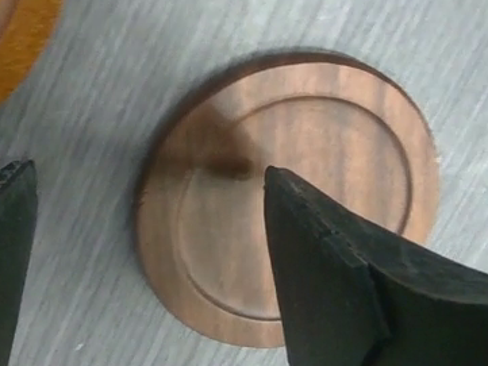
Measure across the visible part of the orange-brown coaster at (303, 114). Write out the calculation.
Actual span: about 8.7 cm
Opposite edges: (150, 282), (407, 96)
Span in the image = sqrt((407 - 150)^2 + (282 - 96)^2) = 317 px
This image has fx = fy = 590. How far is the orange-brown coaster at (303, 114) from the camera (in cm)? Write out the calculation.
Distance from the camera = focal length * actual span / span in the image = 590 * 8.7 / 317 = 16.2 cm
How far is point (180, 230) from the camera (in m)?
0.155
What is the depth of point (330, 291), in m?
0.093
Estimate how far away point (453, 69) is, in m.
0.166
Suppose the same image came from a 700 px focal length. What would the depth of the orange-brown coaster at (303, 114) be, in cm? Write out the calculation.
Distance from the camera = focal length * actual span / span in the image = 700 * 8.7 / 317 = 19.2 cm
